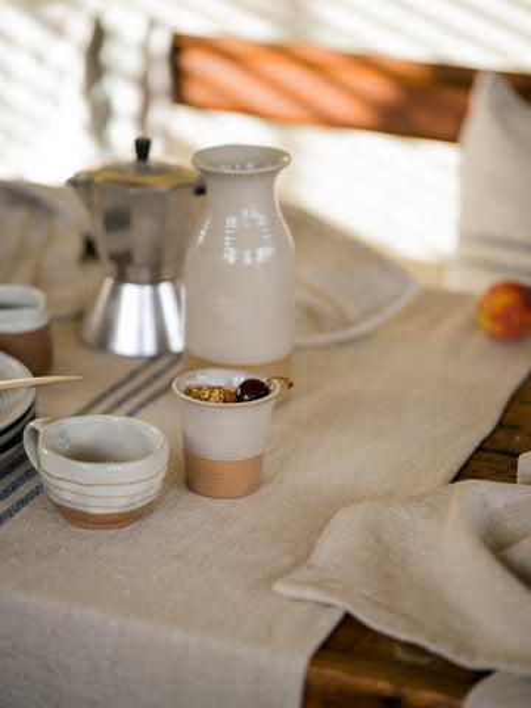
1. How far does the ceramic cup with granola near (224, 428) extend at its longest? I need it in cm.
10.3cm
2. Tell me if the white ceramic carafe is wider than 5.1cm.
Yes
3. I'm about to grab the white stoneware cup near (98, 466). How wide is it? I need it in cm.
10.8cm
